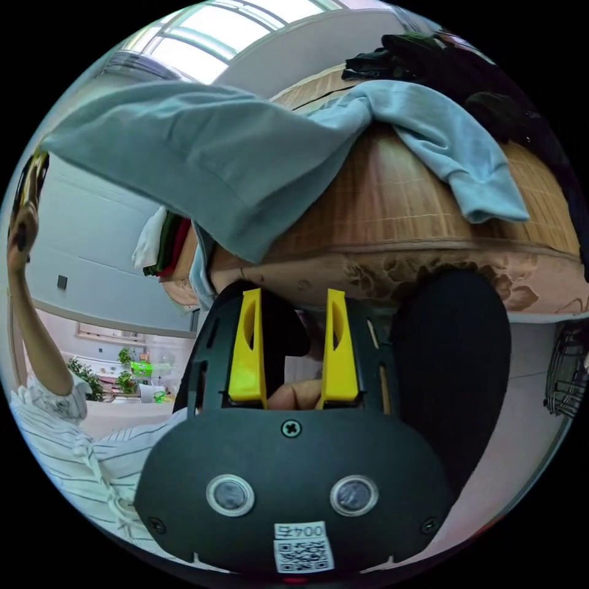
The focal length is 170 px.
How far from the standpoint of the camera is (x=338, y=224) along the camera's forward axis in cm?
25.2

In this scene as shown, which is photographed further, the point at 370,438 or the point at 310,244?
the point at 310,244

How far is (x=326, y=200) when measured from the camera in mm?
273

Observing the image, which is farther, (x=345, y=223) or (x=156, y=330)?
(x=156, y=330)

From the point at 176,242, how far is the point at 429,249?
3.370ft

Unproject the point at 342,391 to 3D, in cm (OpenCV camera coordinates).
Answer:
(1.9, 3.7, 6.2)

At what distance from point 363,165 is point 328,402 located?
1.189 ft

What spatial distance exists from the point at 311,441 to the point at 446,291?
0.228 meters

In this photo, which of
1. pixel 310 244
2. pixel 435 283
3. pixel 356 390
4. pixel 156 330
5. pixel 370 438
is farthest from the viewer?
pixel 156 330

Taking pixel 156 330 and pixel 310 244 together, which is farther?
pixel 156 330

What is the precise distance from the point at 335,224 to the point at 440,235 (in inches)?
6.23

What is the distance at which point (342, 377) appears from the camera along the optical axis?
0.219 ft

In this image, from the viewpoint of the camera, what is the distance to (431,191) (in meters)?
0.178

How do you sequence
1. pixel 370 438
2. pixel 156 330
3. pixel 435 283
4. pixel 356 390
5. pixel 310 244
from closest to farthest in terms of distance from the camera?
pixel 370 438 < pixel 356 390 < pixel 435 283 < pixel 310 244 < pixel 156 330

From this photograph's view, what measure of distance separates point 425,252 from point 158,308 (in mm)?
2159

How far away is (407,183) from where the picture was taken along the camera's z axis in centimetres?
19.9

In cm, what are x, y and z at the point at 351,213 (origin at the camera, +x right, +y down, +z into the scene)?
(8.9, -13.5, 24.3)

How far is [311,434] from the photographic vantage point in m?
0.043

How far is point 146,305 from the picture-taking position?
1422mm

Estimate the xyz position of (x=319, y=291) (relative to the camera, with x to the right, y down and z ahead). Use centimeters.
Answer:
(4.8, -1.7, 33.2)

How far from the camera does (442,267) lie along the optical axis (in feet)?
0.618

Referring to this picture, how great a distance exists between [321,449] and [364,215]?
0.277 m

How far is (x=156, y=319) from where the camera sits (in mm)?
1517
